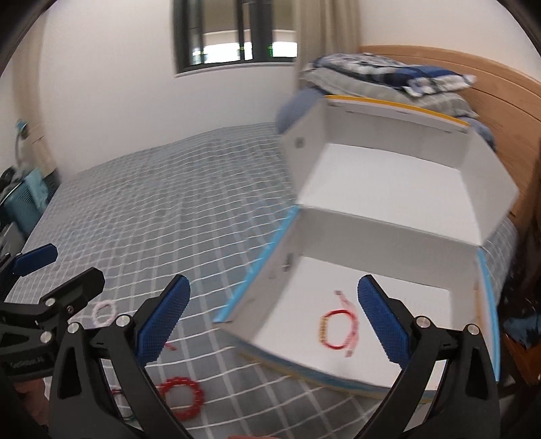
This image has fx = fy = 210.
Measured point to point, point (360, 263) and the open white cardboard box at (381, 243) are 63 millimetres apart.
The camera's distance to the open white cardboard box at (381, 243) comes out to 307 millimetres.
Point (142, 169) and the gold bar at (336, 329) differ in depth, and the closer of them is the gold bar at (336, 329).
Of point (224, 229) and point (321, 365), nearest the camera position is point (321, 365).
The distance separating point (142, 169) and the gold bar at (336, 329) is roughly 1010 millimetres.
Between point (143, 209) and point (321, 365), the distance is 668 millimetres.
